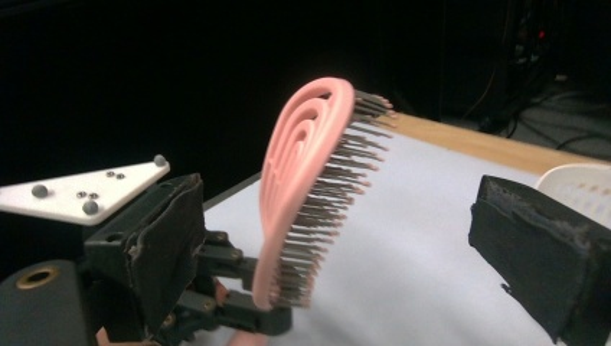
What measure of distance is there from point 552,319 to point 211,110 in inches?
44.65

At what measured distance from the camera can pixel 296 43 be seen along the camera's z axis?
122.4 centimetres

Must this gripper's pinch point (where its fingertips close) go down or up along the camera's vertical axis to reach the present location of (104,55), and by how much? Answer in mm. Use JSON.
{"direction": "up", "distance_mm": 330}

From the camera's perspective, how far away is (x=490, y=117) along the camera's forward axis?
56.53 inches

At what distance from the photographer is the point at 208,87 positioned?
106.8cm

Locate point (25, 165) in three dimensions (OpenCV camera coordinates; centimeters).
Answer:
(-74.1, -2.0, 82.3)

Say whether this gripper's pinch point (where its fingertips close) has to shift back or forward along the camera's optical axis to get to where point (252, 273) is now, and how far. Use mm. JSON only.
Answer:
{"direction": "forward", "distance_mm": 87}

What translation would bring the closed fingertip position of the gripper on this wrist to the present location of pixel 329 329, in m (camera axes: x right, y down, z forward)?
(0.014, 0.140, 0.179)

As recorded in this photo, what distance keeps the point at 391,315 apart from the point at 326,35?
48.16 inches

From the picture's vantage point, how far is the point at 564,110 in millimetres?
1521

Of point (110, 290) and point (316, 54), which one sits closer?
point (110, 290)

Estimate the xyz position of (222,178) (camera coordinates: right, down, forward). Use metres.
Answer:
(-0.326, 0.022, 1.243)

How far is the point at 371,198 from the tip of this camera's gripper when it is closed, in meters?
0.33

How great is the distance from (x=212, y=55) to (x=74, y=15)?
37.5 cm

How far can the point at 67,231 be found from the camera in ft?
0.58

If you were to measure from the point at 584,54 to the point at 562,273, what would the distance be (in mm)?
2004

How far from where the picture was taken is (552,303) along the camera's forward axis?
0.213 feet

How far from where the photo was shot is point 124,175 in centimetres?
18.8

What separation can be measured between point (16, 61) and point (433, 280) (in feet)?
3.33

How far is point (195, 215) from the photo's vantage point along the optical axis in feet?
0.27

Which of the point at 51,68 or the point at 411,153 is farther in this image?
the point at 51,68

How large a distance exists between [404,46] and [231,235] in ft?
4.29

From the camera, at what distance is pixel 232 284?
35.6 centimetres

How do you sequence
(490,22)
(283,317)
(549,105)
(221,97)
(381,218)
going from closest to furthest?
(283,317), (381,218), (221,97), (490,22), (549,105)

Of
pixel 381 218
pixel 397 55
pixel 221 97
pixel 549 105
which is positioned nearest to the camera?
pixel 381 218

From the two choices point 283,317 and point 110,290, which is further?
point 283,317

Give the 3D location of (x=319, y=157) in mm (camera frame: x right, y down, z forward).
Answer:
(5, -5, 114)
